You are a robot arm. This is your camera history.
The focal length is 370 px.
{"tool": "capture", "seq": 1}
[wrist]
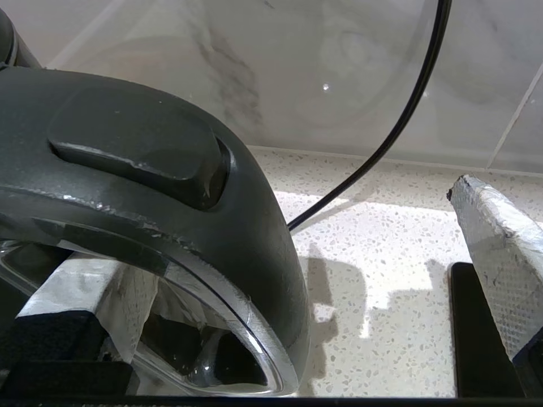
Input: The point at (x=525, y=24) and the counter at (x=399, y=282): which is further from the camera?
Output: The counter at (x=399, y=282).
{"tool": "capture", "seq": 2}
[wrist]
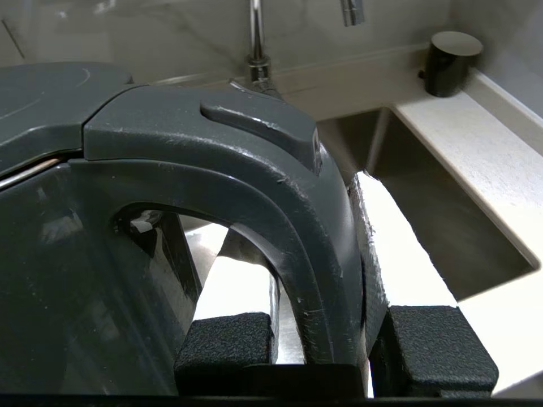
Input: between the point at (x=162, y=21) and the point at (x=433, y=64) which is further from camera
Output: The point at (x=433, y=64).
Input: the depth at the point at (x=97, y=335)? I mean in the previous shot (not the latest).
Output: Approx. 7.5 cm.
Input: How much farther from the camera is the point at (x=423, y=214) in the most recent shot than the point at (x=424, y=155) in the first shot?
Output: 37.3 cm.
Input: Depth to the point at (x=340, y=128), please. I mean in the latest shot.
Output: Approx. 70.0 cm.
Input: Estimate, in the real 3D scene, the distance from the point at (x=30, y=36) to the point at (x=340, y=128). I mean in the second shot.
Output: Approx. 50.5 cm.
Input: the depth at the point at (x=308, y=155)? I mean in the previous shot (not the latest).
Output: Approx. 33.4 cm.
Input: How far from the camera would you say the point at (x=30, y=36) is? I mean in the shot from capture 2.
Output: Approx. 50.9 cm.
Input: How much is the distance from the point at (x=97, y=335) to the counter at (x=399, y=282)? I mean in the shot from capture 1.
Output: Approx. 26.6 cm.
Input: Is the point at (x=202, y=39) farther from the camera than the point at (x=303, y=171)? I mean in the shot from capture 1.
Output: Nope.
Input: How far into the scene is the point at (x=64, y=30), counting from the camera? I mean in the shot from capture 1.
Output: Approx. 28.3 cm.
